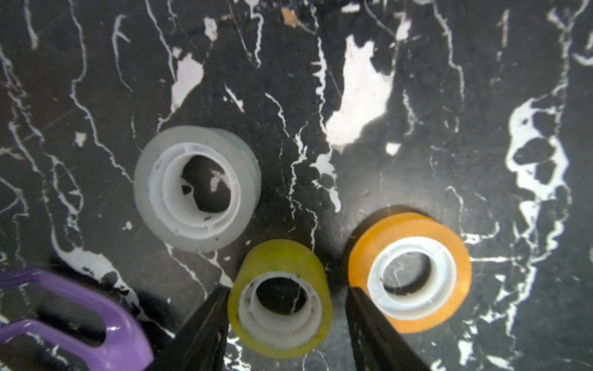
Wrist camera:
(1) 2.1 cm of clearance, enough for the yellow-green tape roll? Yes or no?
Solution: No
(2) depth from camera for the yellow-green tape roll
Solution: 9.5 cm
